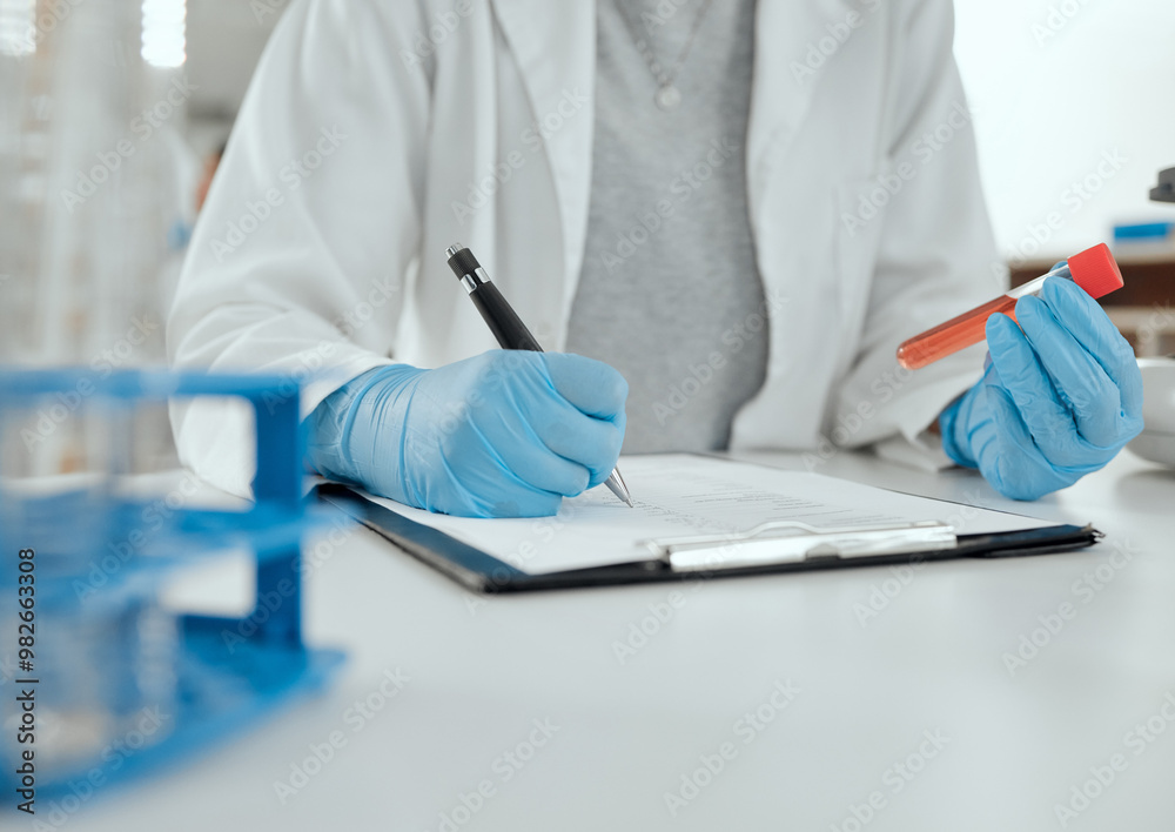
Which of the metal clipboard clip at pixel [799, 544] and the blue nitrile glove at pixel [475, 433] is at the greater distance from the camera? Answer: I think the blue nitrile glove.
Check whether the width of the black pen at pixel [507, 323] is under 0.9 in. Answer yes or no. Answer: Yes
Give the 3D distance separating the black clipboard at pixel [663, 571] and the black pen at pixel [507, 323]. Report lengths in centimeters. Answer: Somewhere around 17.6 cm.
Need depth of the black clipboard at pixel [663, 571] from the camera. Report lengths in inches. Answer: I'd estimate 15.4 in.
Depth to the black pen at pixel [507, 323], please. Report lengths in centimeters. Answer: Its depth is about 53.1 cm.
